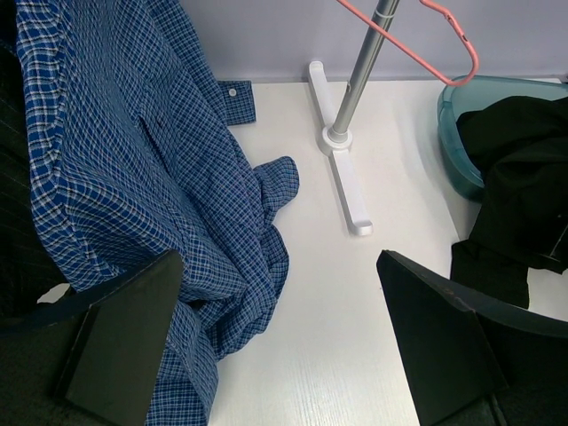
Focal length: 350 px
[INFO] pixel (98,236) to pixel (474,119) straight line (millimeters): 621
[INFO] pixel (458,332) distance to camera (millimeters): 85
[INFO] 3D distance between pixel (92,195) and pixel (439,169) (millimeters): 604
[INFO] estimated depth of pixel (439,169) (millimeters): 630
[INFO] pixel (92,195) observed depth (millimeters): 161
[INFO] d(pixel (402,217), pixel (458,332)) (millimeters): 513
